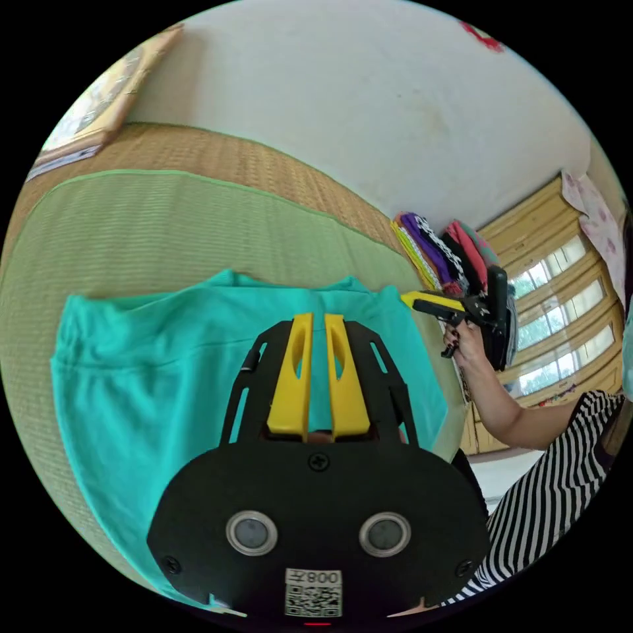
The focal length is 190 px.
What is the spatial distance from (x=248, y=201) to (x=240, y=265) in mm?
162

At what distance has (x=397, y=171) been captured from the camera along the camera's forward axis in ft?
2.063

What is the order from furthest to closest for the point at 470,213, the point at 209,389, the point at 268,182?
the point at 470,213
the point at 268,182
the point at 209,389

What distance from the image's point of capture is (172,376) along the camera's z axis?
134 mm

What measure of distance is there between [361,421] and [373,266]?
1.658ft

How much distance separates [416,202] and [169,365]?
1.215 m

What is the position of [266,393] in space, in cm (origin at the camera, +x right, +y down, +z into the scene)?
(-2.2, 3.0, 7.3)

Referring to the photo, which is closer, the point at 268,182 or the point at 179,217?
the point at 179,217

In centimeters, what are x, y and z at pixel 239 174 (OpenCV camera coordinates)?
(-17.7, -32.5, 30.8)

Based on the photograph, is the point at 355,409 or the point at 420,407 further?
the point at 420,407

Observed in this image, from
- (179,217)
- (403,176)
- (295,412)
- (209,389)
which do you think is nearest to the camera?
(295,412)

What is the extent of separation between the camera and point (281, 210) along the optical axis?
34.5cm

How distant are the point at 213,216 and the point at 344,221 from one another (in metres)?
0.389

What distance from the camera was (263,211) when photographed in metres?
0.312

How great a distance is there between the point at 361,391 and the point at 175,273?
0.777 ft

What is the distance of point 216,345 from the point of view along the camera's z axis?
6.78 inches

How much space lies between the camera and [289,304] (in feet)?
0.808

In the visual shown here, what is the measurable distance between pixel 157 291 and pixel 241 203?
0.742ft

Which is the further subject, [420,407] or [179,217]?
[420,407]

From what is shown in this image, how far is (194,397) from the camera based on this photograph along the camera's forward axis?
0.448 ft

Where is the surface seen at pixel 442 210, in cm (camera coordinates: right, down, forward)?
(80.4, -73.0, 92.3)

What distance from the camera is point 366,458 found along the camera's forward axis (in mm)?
47

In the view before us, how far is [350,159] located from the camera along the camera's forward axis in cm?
55.2
